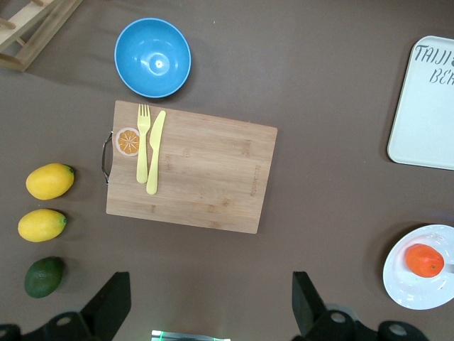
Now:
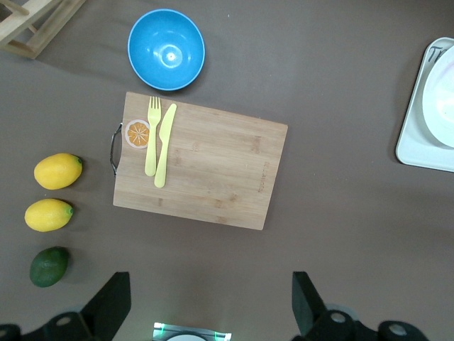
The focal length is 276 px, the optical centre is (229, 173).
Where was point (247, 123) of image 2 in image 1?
[236, 127]
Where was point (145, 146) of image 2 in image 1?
[135, 154]
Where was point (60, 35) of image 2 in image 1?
[48, 47]
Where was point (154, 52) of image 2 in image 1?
[142, 61]
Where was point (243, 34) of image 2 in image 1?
[229, 39]
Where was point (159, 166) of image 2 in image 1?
[151, 173]
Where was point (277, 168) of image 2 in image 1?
[269, 171]
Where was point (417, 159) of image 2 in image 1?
[409, 157]
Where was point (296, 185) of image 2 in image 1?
[288, 188]
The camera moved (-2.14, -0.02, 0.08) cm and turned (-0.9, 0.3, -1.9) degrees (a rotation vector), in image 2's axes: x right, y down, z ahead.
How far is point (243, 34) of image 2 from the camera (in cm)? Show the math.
In image 1: (229, 39)
Lens distortion: small
Corrected for the turn = (229, 39) rotated by (0.9, -0.3, 1.9) degrees = (232, 34)
Disparity in x = 232 - 243 = -11 px
Pixels from centre = 232 - 229 = 3 px
Depth = (focal length * move right - pixels from centre * move ahead) / disparity = (276 * (-2.14) - 3 * 0.08) / (-11) = (-590.64 - 0.24) / (-11) = -590.88 / (-11) = 53.7 cm
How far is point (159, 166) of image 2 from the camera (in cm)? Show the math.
In image 1: (151, 173)
Lens distortion: small
Corrected for the turn = (151, 173) rotated by (0.9, -0.3, 1.9) degrees = (150, 166)
Disparity in x = 150 - 159 = -9 px, too small to triangulate
Depth ≈ 56.9 cm
